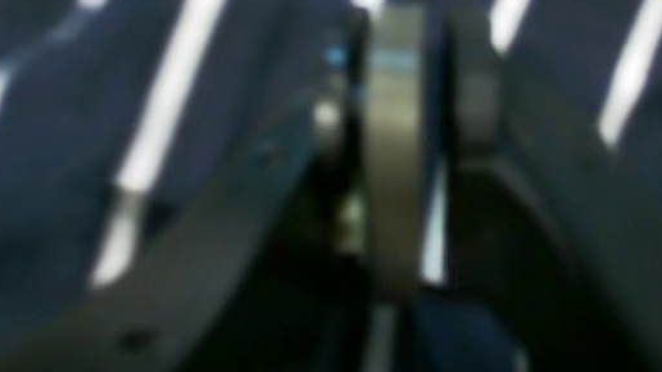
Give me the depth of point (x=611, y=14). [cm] 13.9 centimetres
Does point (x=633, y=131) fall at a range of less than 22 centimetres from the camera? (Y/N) Y
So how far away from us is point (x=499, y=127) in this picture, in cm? 8.3 centimetres
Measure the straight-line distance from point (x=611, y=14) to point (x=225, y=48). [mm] 79 millimetres
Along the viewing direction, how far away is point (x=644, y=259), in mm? 63 millimetres
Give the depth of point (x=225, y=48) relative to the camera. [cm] 13.6 centimetres
